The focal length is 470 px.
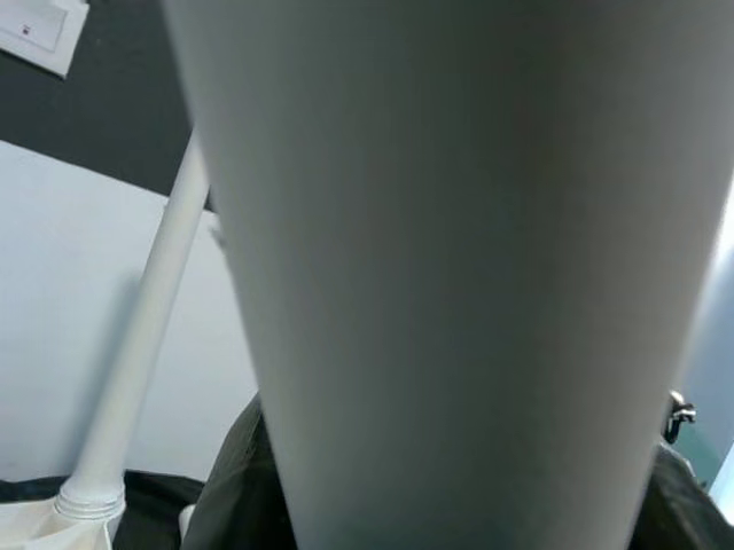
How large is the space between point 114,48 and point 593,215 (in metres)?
0.605

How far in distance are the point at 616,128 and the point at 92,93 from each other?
59.1 cm

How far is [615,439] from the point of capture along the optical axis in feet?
0.182

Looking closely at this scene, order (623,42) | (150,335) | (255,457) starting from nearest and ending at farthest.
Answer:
(623,42) → (255,457) → (150,335)

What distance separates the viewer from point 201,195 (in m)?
0.414

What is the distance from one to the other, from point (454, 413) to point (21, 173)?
55.4 cm

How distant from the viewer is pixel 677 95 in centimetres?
4.1

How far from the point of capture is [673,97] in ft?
0.135

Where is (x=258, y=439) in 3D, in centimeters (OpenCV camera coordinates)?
(-1.7, 2.5, 7.1)

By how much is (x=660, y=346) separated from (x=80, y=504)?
0.471 m

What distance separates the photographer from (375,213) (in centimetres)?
4.5

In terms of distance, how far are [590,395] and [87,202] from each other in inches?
21.97

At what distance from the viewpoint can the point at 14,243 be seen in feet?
1.515

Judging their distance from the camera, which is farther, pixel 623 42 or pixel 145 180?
pixel 145 180

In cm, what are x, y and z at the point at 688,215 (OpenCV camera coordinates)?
(3.2, -0.6, 4.6)

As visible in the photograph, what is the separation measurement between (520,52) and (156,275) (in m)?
0.415

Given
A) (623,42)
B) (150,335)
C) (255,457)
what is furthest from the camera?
(150,335)

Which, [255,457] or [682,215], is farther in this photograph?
[255,457]

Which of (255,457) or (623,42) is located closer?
(623,42)

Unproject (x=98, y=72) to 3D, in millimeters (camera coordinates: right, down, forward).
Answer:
(-299, -222, 499)

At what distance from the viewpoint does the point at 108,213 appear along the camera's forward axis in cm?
50.5

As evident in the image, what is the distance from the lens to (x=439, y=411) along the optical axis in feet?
0.169

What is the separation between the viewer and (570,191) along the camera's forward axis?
42mm
